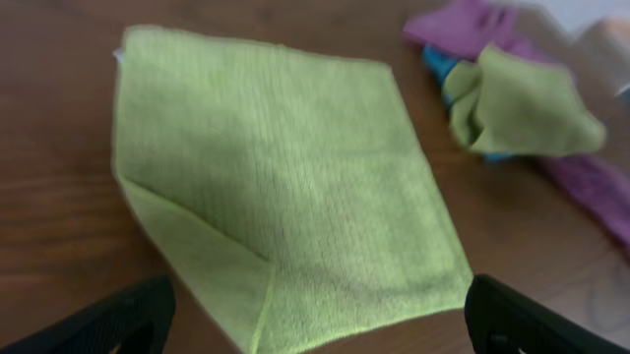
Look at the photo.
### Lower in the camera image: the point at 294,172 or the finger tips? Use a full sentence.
In the camera image, the finger tips appear lower than the point at 294,172.

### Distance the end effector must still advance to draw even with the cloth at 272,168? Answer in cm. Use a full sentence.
Along the gripper's pointing direction, the cloth at 272,168 lies ahead of the fingertips by 19.0 centimetres.

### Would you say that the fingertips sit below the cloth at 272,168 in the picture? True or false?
True.

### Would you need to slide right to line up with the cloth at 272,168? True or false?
false

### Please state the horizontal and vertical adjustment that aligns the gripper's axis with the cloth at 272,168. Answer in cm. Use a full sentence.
The alignment correction needed for the cloth at 272,168 in gripper coordinates is 4.1 centimetres left and 4.7 centimetres down.

